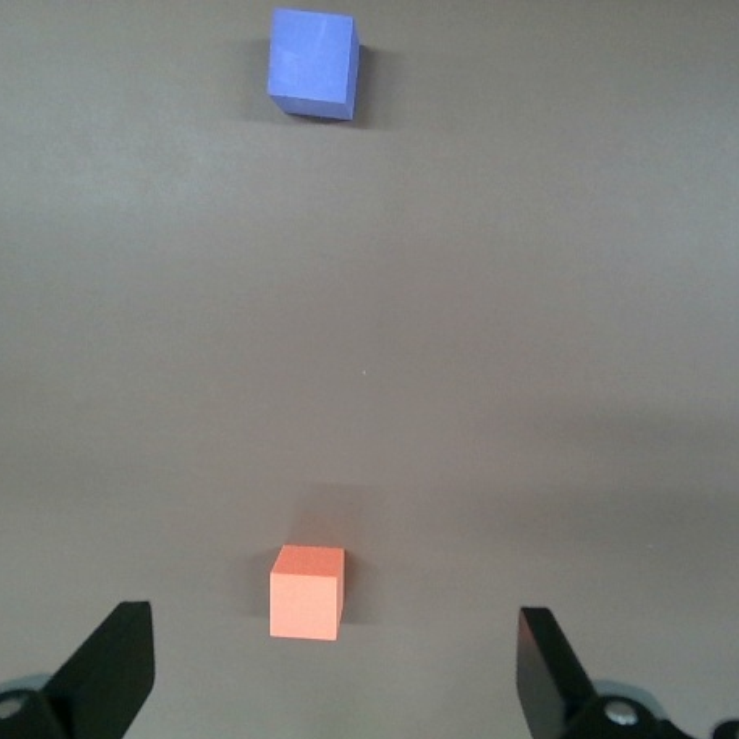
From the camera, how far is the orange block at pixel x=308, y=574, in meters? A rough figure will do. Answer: 0.56 m
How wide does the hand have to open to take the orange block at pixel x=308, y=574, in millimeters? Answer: 64 mm
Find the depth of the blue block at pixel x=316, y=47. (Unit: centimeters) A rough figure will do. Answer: 46 cm
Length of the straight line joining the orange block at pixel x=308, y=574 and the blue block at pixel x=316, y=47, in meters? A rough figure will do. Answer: 0.43 m
